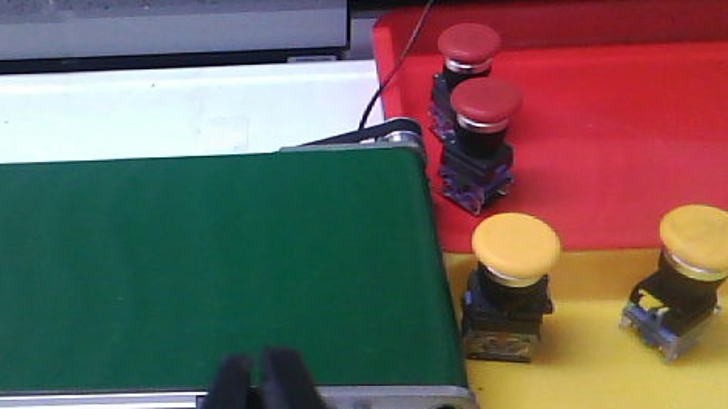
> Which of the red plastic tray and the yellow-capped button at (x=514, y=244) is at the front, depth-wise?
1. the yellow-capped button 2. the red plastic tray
1
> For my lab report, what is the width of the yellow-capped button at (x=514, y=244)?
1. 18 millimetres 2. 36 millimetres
2
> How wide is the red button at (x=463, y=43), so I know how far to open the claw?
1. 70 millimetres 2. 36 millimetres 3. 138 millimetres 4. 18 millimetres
2
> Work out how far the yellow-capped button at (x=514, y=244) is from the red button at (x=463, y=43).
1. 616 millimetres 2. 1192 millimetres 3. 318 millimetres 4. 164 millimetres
4
